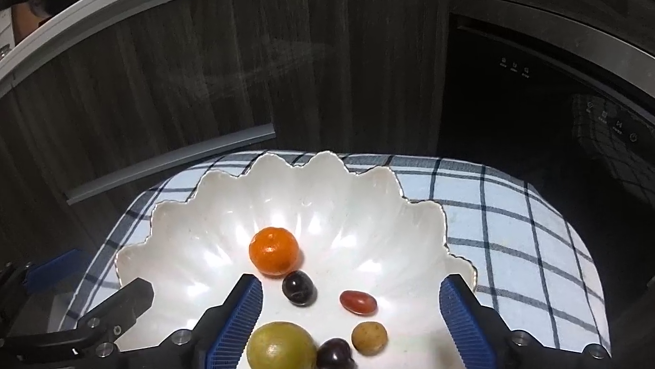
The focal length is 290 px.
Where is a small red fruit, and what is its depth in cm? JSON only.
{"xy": [357, 301], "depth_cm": 21.8}
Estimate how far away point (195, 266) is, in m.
0.251
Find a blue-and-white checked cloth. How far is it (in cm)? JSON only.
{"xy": [514, 222], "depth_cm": 28.7}
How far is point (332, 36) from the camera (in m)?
0.519
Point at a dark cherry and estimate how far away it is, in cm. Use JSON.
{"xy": [299, 287], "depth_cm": 22.4}
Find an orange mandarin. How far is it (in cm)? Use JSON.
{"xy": [274, 251], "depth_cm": 24.0}
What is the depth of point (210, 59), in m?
0.464
